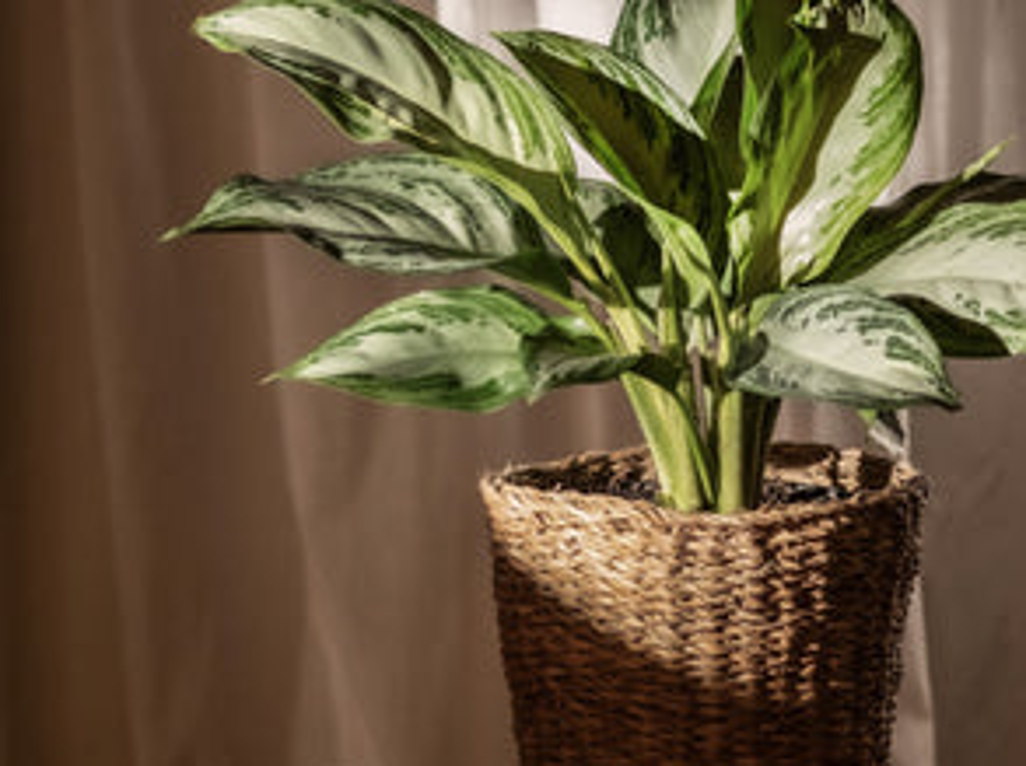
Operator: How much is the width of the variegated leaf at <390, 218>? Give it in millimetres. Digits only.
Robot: 61
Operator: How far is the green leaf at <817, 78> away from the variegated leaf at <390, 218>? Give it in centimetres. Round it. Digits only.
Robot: 23
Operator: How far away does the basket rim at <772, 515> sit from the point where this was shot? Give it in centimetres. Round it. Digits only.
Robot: 181
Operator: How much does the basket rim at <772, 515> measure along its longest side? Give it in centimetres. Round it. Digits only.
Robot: 25
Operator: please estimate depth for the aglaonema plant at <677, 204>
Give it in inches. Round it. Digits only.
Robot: 72
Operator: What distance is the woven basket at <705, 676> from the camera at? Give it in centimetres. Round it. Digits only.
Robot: 182
